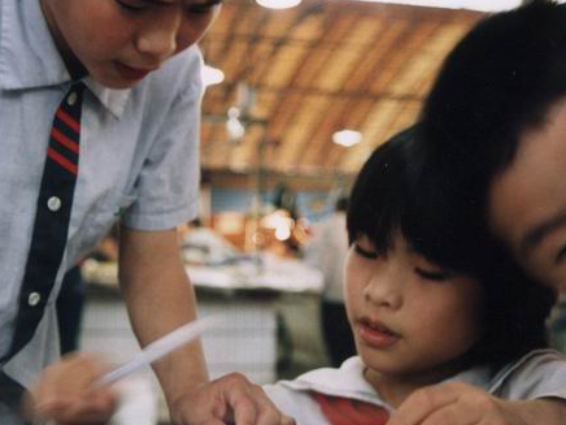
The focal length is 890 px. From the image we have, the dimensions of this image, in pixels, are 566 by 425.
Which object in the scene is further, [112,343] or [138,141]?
[112,343]

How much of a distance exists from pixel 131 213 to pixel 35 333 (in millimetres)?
211

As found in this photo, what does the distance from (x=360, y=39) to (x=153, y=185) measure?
0.40m

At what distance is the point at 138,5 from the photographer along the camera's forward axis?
1.05 metres

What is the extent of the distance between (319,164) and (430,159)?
0.98 ft

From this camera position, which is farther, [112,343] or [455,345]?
[112,343]

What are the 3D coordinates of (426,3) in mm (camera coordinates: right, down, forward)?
(206, -300, 1266)

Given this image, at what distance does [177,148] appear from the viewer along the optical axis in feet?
4.26

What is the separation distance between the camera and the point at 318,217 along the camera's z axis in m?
1.42

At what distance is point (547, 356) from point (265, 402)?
0.37 meters

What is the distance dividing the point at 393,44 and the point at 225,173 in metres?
0.34

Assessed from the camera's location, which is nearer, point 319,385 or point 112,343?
point 319,385

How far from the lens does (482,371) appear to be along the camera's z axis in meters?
1.17

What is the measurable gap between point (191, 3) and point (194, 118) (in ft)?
0.91

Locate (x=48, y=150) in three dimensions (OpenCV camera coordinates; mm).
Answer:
(-308, -82, 1195)

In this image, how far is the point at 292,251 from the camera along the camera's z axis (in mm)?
1573

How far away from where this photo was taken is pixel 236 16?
1.26 metres

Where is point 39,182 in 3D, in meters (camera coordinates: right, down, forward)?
(-0.32, -0.04, 1.19)

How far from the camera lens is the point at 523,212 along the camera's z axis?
3.42 feet

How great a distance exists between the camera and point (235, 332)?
152cm

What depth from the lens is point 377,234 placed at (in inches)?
46.0
